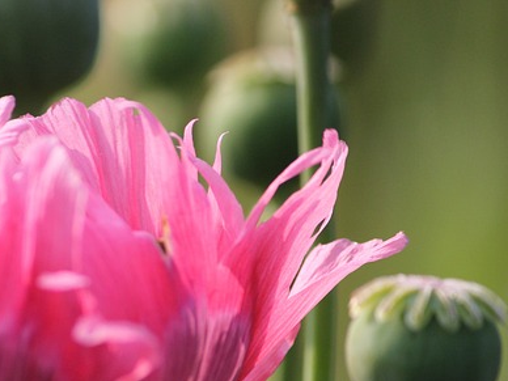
What distance is the green seed pod at (424, 347) from the camera at, in metres? 0.409 m
